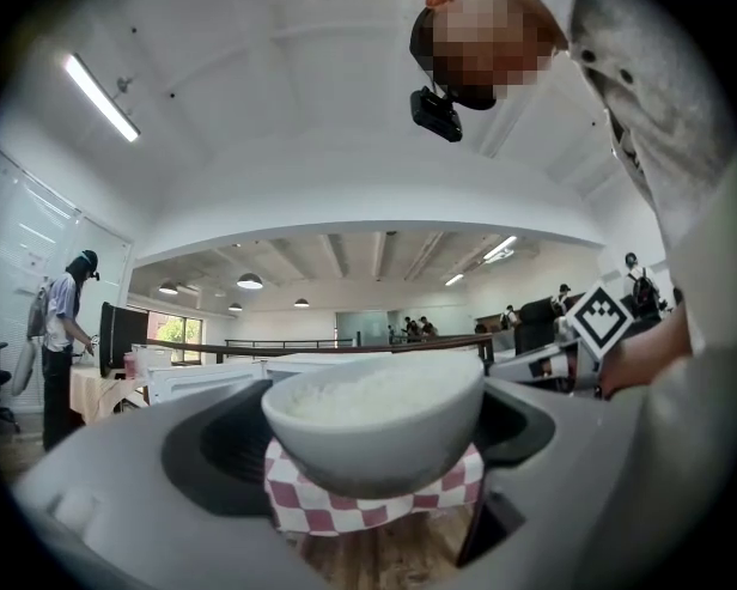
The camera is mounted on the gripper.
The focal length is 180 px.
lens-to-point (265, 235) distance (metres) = 1.66
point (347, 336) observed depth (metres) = 5.87
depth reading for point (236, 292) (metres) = 5.69
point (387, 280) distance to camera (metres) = 6.15
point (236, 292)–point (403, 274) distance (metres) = 6.10
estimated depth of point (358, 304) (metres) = 5.99
